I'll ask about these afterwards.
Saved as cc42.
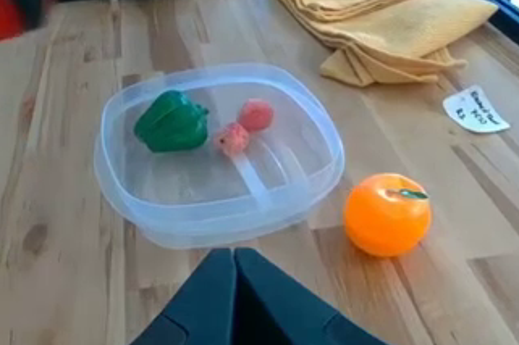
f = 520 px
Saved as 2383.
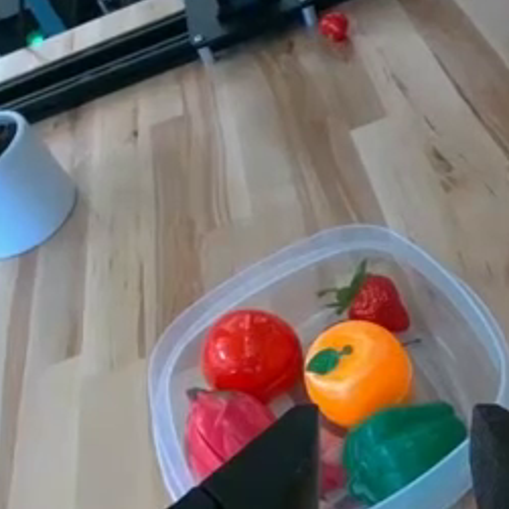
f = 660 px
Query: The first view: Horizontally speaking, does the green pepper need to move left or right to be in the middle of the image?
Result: right
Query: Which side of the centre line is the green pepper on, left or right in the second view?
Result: right
